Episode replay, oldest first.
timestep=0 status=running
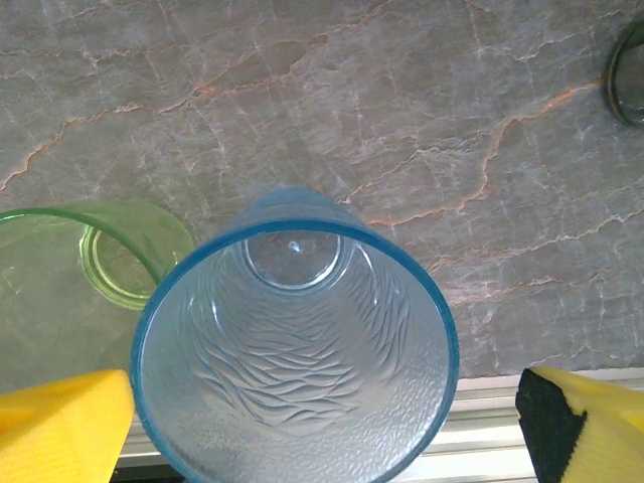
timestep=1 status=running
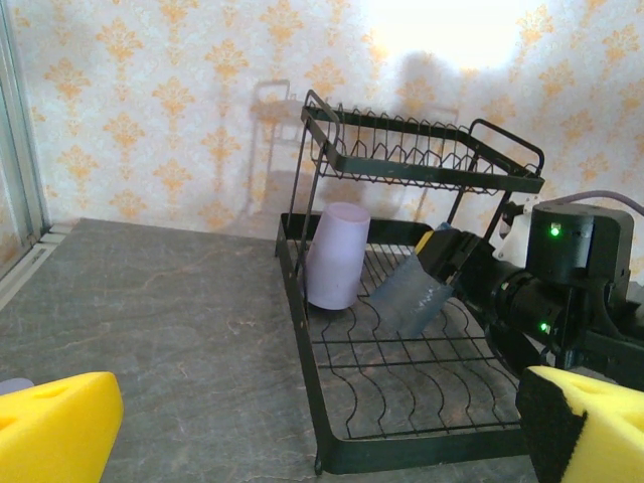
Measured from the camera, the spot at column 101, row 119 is 583 mm away.
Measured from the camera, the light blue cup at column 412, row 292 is 431 mm away.
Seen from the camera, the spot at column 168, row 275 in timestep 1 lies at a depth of 577 mm.
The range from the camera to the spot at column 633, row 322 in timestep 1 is 294 mm.
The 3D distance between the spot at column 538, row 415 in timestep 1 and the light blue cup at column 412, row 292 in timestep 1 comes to 351 mm.
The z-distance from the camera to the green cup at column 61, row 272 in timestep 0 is 229 mm.
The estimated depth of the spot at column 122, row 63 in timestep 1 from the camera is 547 mm.
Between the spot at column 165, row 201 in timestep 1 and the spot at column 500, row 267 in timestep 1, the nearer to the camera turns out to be the spot at column 500, row 267 in timestep 1.
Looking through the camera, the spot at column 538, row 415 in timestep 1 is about 85 mm away.
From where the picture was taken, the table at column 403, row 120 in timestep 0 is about 221 mm away.
